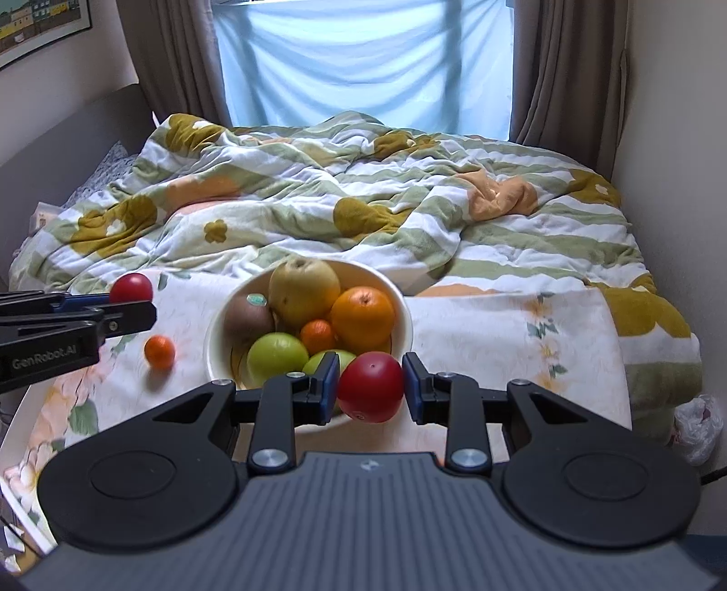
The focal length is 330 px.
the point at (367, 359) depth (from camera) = 13cm
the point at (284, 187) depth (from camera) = 89cm
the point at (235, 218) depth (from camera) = 77cm
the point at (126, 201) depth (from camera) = 87cm
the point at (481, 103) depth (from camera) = 126cm
